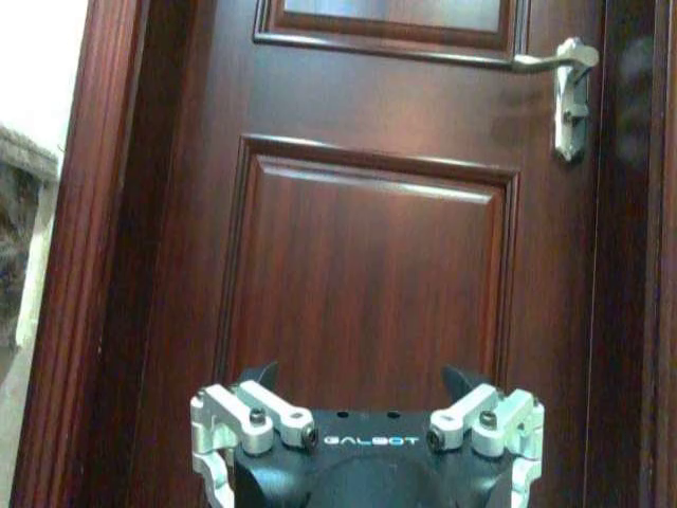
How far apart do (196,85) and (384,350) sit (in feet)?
1.498

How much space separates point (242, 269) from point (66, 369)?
244 mm

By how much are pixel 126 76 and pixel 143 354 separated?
12.16 inches

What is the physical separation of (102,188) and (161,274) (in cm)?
13.5

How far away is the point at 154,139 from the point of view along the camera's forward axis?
519mm

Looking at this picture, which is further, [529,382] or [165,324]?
[165,324]

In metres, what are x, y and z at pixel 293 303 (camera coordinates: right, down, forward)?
(-0.081, 0.052, 0.537)

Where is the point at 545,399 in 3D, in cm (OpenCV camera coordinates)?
(29.3, 15.4, 49.7)

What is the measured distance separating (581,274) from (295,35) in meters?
0.535

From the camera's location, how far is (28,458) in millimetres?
423

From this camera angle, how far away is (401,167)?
0.543 metres

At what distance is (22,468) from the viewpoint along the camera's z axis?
1.385 feet

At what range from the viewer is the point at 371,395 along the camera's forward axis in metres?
0.520

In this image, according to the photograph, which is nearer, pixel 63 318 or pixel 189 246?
pixel 63 318

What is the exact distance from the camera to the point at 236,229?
551mm

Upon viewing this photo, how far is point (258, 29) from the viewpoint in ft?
1.899

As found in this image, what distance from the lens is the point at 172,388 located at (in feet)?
1.750

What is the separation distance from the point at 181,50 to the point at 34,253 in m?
0.310

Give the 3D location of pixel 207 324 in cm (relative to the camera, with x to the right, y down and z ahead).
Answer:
(-21.8, 7.8, 54.0)

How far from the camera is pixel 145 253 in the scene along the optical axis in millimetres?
521

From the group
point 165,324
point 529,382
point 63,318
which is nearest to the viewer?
point 63,318

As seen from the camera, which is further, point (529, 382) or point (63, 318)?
point (529, 382)

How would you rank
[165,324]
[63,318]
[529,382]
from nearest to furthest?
[63,318] < [529,382] < [165,324]
